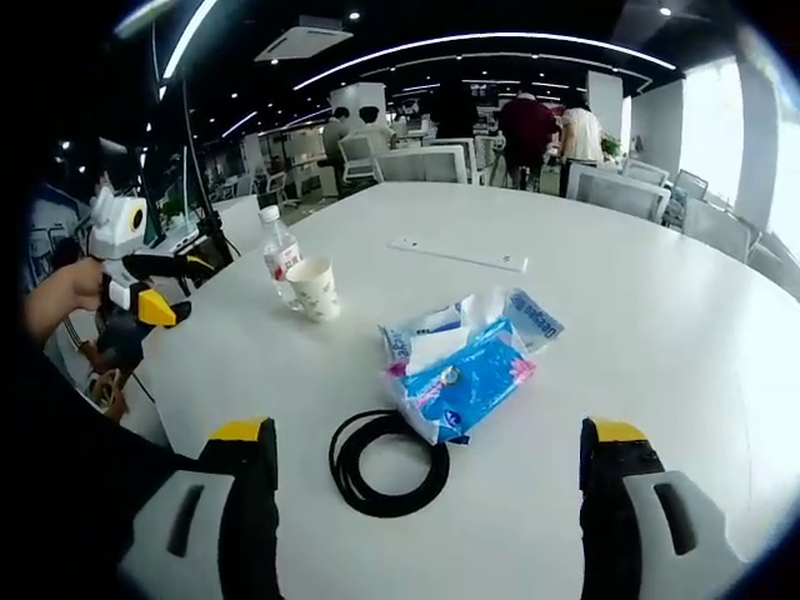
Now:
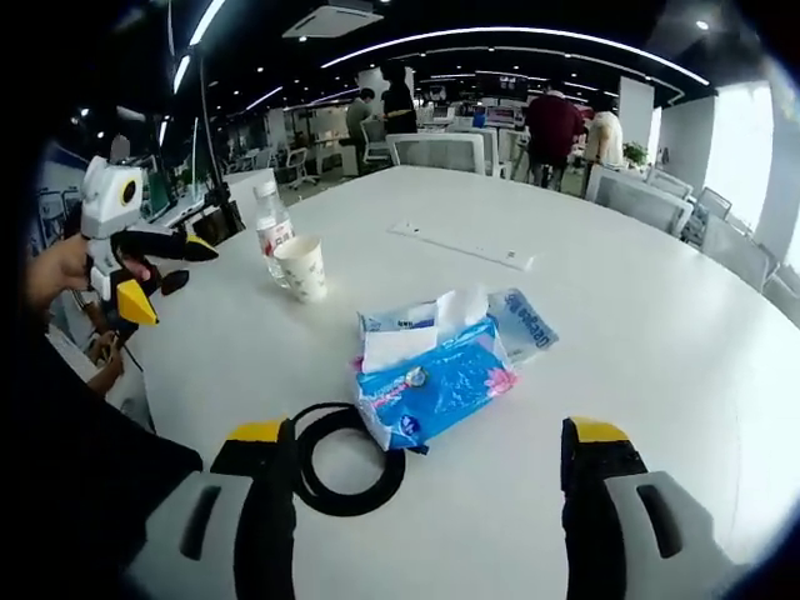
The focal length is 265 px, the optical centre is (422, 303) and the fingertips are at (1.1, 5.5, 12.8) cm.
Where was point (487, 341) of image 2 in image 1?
[505, 336]
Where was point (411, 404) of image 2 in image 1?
[450, 399]
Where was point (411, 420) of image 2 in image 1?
[452, 413]
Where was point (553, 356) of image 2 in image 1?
[561, 345]
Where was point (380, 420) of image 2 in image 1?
[425, 417]
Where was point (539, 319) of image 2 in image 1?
[544, 313]
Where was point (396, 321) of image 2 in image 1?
[415, 330]
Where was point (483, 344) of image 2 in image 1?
[502, 339]
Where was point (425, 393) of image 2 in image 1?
[460, 388]
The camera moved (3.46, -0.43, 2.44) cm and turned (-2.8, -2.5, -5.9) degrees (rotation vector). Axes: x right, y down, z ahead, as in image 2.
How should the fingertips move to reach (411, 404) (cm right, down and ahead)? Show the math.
Match in image 1: (450, 399)
Lens distortion: small
Without the rotation = (450, 399) rotated by (2.8, 2.5, 5.9) degrees = (452, 388)
Parallax in x = 452 - 411 = 41 px
Pixels from centre = 452 - 422 = 30 px
Depth = (focal length * move right - pixels from centre * move ahead) / parallax = (265 * 3.46 - 30 * 2.44) / 41 = (916.9 - 73.2) / 41 = 843.7 / 41 = 20.6 cm
Right of the camera: about -0.9 cm
Down from the camera: about 8.3 cm
Offset = (right, down, depth) - fingertips = (-0.9, 8.3, 20.6) - (1.1, 5.5, 12.8) = (-2.0, 2.8, 7.8) cm
Between the fingers? no
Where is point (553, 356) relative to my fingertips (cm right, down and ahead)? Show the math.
Match in image 1: (561, 345)
Lens distortion: too large to triangulate
Estimated depth: about 29.2 cm
Right of the camera: about 15.9 cm
Down from the camera: about 6.6 cm
Offset = (right, down, depth) - fingertips = (15.9, 6.6, 29.2) - (1.1, 5.5, 12.8) = (14.8, 1.1, 16.4) cm
Between the fingers? no
